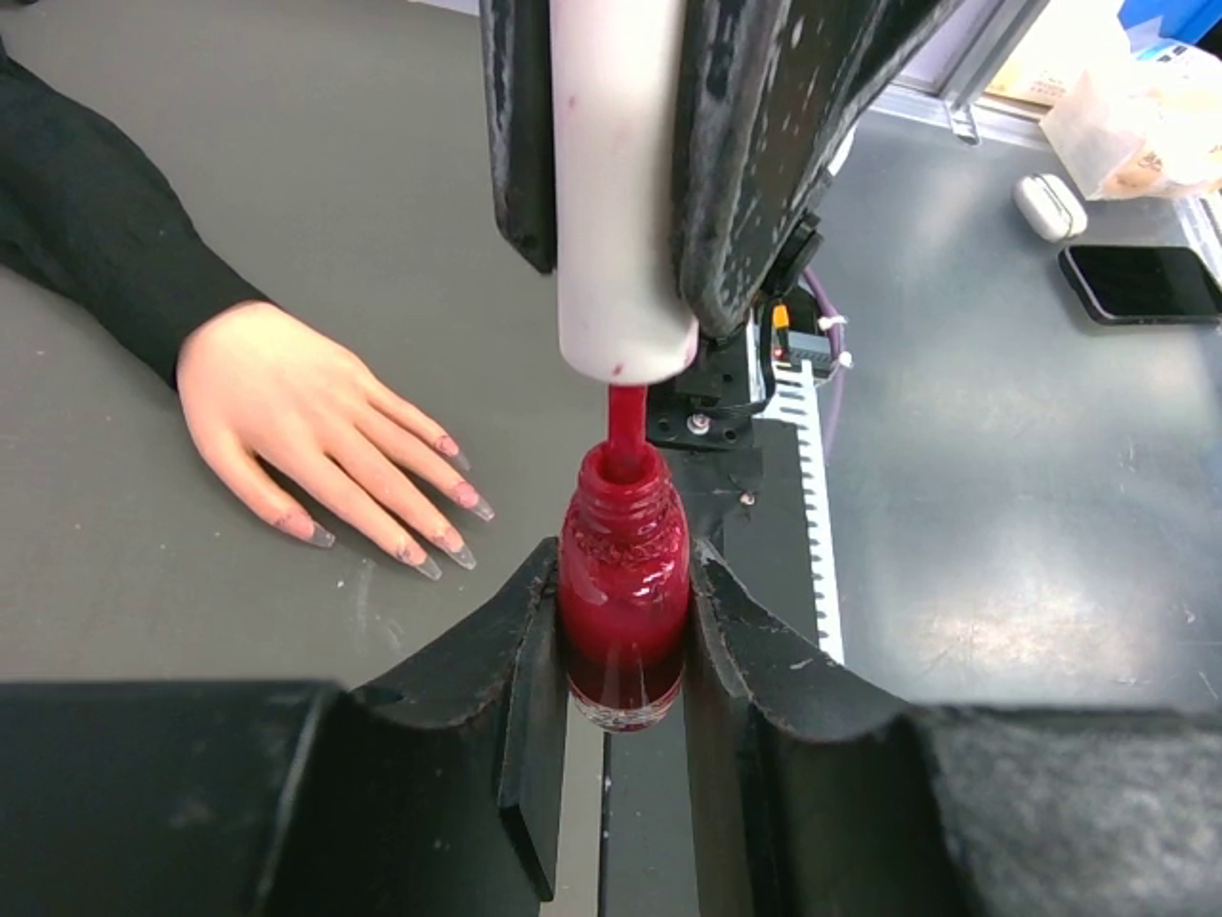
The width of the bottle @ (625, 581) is 18 mm.
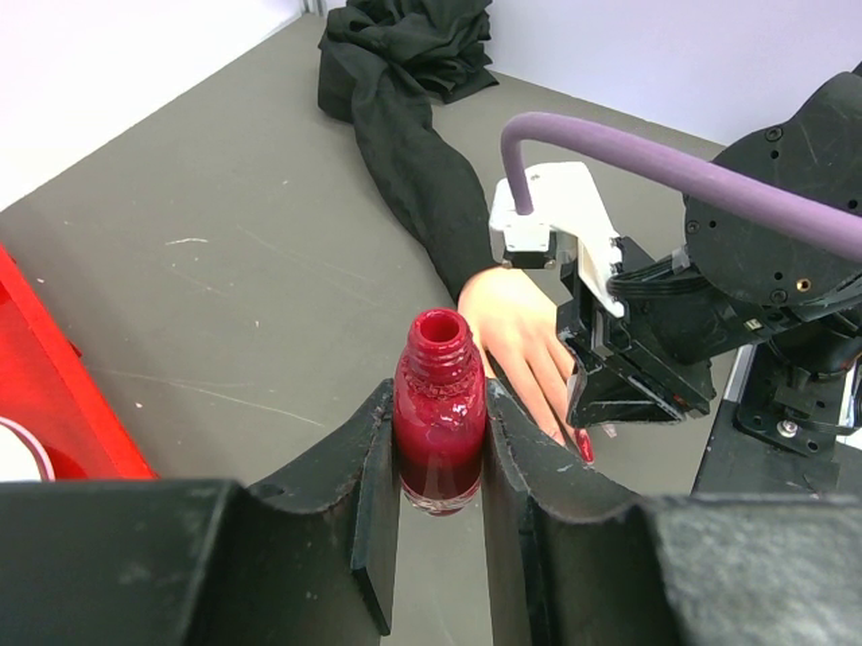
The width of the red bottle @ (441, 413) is 19 mm.
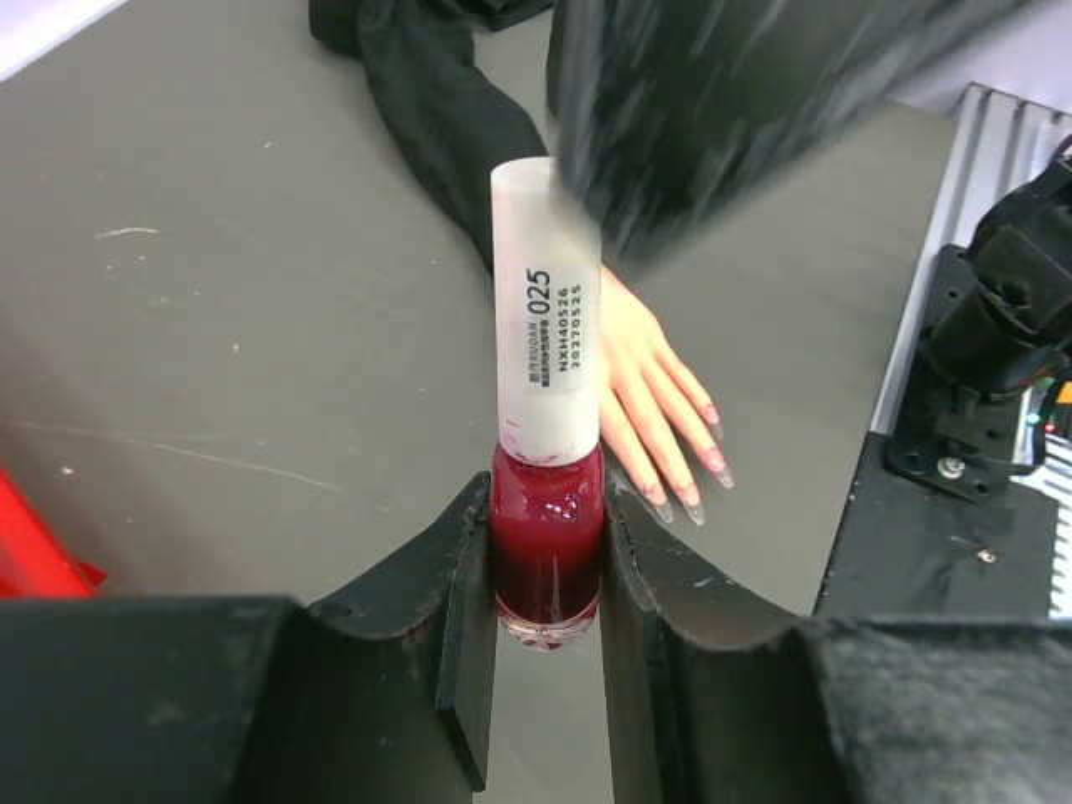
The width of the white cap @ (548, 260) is 14 mm.
